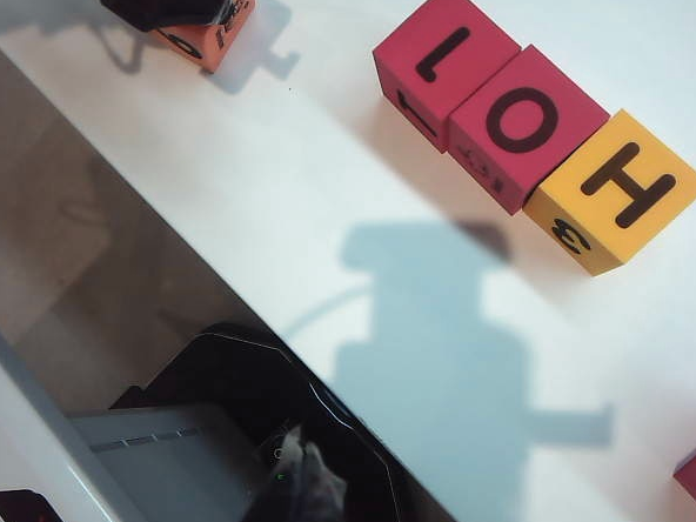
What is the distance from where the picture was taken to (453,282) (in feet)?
0.948

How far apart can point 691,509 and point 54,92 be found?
1.423 feet

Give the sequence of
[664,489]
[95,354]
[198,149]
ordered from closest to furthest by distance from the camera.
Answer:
[664,489], [198,149], [95,354]

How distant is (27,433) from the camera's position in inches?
12.80

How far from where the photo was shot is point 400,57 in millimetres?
257

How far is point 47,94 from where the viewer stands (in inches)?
13.85

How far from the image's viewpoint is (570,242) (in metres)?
0.263

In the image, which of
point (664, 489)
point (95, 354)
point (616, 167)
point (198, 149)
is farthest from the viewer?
point (95, 354)

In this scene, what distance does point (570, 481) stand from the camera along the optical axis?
0.876 ft

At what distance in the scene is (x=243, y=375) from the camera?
3.064ft

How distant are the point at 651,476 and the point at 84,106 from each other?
0.386m

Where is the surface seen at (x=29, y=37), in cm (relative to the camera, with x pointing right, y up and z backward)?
(-21.3, 15.0, -35.9)

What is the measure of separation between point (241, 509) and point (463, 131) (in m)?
0.600

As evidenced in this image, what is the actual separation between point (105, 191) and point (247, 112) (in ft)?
3.161

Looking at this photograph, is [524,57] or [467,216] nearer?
[524,57]

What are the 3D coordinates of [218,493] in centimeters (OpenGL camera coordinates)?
(-16.0, -28.5, -66.4)

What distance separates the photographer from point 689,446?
0.260 meters

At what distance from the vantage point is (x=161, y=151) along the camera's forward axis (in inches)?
13.01

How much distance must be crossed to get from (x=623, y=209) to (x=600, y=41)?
11.9cm

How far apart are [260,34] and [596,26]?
7.64 inches

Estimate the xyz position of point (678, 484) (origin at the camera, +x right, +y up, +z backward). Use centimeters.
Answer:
(16.0, -10.8, -25.8)

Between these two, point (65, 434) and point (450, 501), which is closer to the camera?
point (450, 501)

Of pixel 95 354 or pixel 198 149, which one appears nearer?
pixel 198 149
